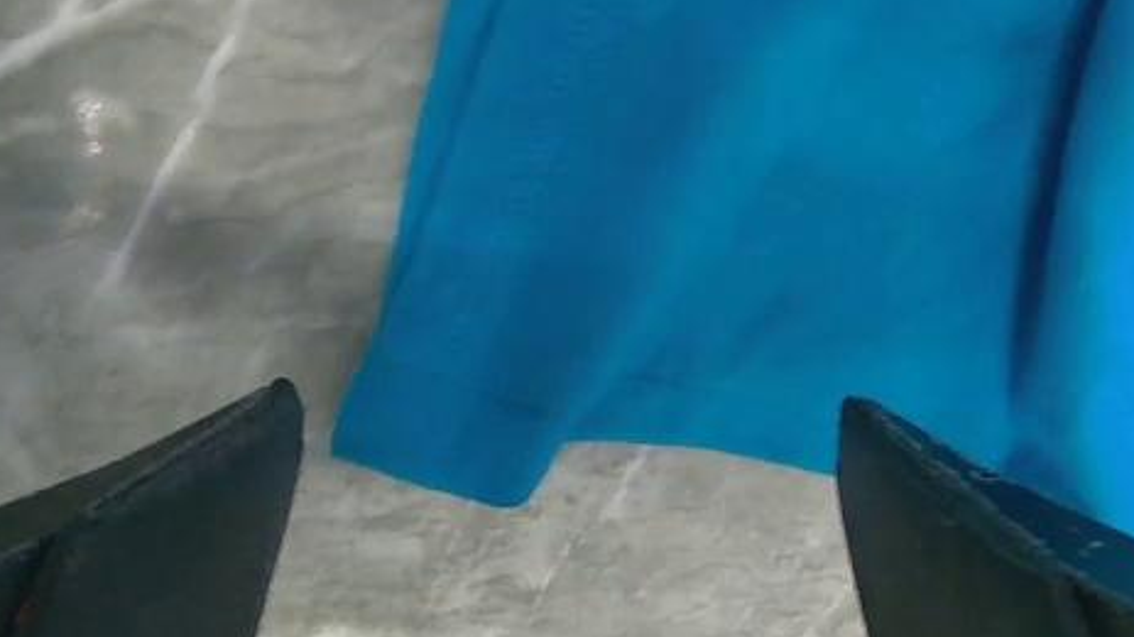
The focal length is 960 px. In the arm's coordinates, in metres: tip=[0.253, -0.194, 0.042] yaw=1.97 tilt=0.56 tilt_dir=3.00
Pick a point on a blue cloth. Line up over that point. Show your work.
Blue cloth: at (919, 60)
Spot straight below the gripper: (520, 331)
Gap right in the image ~ 0.074 m
Gap up in the image ~ 0.048 m
Image right, in the arm's axes = (cos(yaw), sin(yaw)) = (cos(1.97), sin(1.97)) = (-0.389, 0.921)
Image up, in the arm's axes = (-sin(yaw), cos(yaw)) = (-0.921, -0.389)
Move = gap right * image right + gap up * image up = 0.074 * (-0.389, 0.921) + 0.048 * (-0.921, -0.389) = (-0.073, 0.049) m
Target = tip + move = (0.253, -0.194) + (-0.073, 0.049) = (0.180, -0.145) m
Distance to move = sqrt((-0.073)**2 + 0.049**2) = 0.088 m
Lined up to begin with (within 0.02 m)? 0.088 >= 0.02, so no
